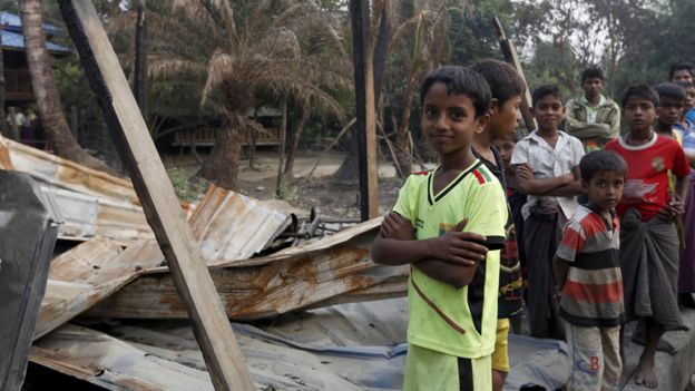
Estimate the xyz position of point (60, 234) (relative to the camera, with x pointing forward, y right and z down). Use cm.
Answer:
(407, -170, 23)

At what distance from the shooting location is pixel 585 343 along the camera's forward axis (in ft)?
9.73

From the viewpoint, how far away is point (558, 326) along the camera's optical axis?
3732mm

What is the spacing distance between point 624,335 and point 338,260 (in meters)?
1.91

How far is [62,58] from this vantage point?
63.7ft

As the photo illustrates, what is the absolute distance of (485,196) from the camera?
1.84 meters

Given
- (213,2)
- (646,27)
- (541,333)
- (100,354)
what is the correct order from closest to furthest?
1. (100,354)
2. (541,333)
3. (213,2)
4. (646,27)

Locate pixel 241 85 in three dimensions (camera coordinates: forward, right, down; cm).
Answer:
(1332, -206, -213)

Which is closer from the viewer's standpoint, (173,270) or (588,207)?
(173,270)

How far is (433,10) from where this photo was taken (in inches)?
568

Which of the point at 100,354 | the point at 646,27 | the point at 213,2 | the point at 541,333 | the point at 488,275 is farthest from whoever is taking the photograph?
the point at 646,27

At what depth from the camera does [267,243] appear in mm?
3848

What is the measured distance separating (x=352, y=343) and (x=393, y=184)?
12723mm

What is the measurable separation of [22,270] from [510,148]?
2697 mm

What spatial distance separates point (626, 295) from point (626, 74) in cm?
2289

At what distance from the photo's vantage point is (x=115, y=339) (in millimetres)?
3012

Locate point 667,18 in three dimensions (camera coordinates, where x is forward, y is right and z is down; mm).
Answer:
(23250, 10819, -5984)

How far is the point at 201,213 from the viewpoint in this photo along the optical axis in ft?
13.1

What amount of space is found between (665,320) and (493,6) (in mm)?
21297

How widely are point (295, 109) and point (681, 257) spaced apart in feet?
48.2

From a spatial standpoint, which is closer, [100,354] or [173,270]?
[173,270]

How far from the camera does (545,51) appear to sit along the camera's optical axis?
2508 cm

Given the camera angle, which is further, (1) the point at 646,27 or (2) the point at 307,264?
(1) the point at 646,27
